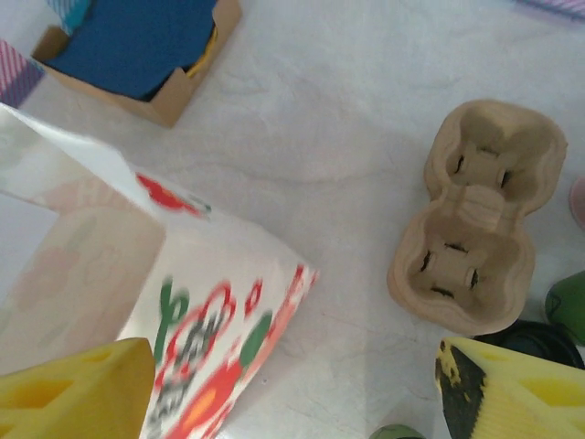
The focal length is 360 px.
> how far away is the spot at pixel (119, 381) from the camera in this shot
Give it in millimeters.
76
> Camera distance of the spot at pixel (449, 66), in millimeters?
447
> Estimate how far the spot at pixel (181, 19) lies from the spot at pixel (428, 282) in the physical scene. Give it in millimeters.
449
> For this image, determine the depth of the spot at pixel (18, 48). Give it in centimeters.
55.4
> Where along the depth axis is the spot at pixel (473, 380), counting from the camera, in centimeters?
7.5
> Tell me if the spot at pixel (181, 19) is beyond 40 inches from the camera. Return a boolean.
false
